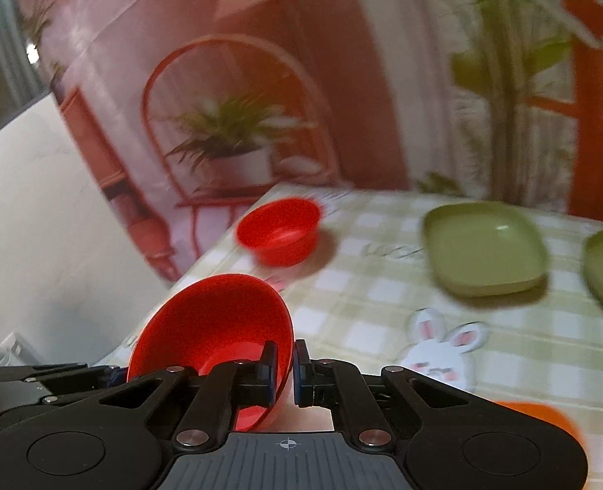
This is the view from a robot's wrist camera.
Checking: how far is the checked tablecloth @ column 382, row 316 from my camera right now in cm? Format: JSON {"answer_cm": 30.4}
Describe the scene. A black gripper reaches over a table with a pale checked cloth, holding or touching a bowl. Other bowls and dishes sit around the table. Behind it is a backdrop showing a chair and potted plants.
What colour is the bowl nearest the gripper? The bowl nearest the gripper is red.
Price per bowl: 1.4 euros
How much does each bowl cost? Each bowl costs 1.4 euros.
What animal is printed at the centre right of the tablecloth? A white cartoon rabbit.
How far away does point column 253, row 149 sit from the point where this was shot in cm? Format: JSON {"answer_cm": 60.4}
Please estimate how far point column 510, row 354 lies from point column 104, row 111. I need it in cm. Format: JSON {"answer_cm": 88.9}
